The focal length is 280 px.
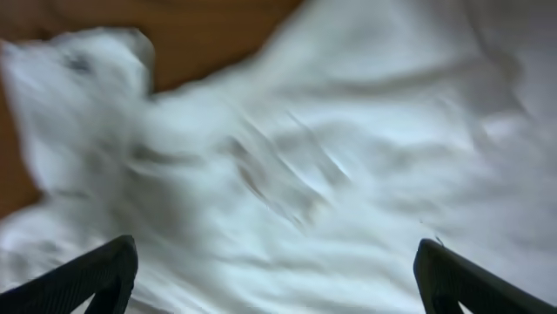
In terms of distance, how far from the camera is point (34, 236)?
384mm

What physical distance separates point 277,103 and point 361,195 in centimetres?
8.5

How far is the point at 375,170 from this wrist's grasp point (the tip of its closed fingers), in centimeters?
11.1

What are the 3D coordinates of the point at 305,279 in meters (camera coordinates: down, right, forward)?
(0.099, 0.023, 0.227)

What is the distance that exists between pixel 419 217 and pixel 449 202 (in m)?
0.020

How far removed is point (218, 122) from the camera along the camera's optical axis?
21.9cm

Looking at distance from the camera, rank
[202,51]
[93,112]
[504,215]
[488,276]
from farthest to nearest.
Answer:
[93,112], [202,51], [504,215], [488,276]

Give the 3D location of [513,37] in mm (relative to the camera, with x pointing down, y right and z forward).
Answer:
(-58, 117, 138)

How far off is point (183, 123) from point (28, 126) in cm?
23.1

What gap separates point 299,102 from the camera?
0.189 metres

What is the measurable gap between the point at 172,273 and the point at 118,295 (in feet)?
0.747

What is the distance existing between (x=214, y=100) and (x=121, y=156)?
0.127 m

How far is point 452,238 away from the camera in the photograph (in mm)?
174

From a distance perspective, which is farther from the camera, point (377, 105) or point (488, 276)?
point (377, 105)

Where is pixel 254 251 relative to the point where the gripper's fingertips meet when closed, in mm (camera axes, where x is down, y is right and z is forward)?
(46, -18, 145)

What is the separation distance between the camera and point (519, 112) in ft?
0.474

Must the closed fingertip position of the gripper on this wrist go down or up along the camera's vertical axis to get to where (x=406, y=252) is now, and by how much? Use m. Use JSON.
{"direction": "down", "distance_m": 0.030}

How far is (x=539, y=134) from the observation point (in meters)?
0.143

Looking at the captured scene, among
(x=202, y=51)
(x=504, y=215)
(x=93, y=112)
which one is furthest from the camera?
(x=93, y=112)

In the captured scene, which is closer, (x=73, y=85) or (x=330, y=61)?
(x=330, y=61)

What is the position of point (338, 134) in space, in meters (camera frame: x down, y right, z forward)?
(-0.014, 0.041, 0.184)

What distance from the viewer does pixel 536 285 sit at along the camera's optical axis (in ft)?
0.535

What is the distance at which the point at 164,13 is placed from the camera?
0.705ft

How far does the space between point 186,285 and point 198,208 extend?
0.095m

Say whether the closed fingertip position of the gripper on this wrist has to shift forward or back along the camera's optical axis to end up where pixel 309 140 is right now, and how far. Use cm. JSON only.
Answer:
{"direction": "forward", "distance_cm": 9.9}

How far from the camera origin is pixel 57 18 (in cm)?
26.2

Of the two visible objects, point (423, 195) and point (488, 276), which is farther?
point (423, 195)
